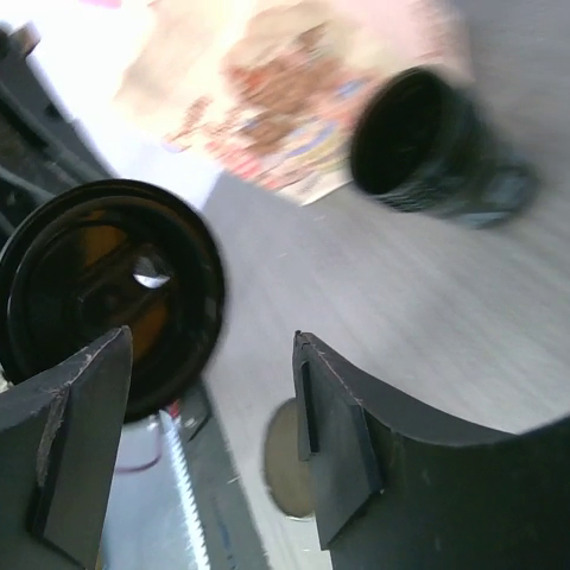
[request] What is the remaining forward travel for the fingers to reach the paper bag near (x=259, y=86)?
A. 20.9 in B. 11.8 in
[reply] B. 11.8 in
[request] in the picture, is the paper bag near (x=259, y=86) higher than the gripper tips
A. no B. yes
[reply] B. yes
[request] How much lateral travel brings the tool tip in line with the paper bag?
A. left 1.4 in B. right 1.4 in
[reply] B. right 1.4 in
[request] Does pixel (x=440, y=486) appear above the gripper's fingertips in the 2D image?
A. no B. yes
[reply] A. no
